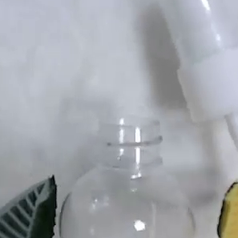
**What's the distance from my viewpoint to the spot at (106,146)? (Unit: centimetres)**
13.2 cm

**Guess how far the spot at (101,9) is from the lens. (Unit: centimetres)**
12.8 cm

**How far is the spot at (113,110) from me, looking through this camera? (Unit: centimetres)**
13.1 cm

